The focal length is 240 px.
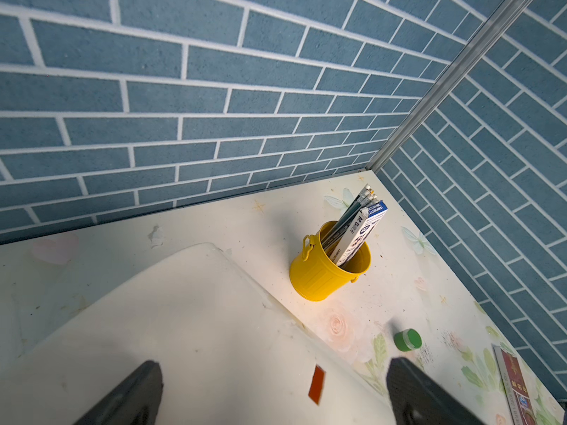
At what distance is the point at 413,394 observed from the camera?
0.073 metres

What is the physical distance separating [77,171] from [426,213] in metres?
0.835

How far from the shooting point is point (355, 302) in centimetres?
47.4

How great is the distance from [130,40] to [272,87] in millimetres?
187

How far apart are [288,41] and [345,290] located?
1.340 feet

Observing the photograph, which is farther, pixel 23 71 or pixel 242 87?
pixel 242 87

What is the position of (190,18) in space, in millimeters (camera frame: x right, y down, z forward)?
(-94, -182, 248)

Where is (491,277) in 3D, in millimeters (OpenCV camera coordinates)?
(556, 164, 648)

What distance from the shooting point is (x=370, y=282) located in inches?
20.54

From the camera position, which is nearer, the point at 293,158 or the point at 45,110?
the point at 45,110

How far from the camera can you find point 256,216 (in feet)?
1.621

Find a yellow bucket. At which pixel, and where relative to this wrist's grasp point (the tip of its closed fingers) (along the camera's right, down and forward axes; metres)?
(329,272), offset (0.074, 0.033, 0.280)

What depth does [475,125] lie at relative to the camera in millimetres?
625

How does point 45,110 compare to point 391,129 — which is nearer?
point 45,110

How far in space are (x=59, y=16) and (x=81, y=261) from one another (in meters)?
0.270

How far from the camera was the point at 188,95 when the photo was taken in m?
0.306

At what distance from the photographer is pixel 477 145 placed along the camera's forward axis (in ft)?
2.059

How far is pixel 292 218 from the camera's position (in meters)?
0.532
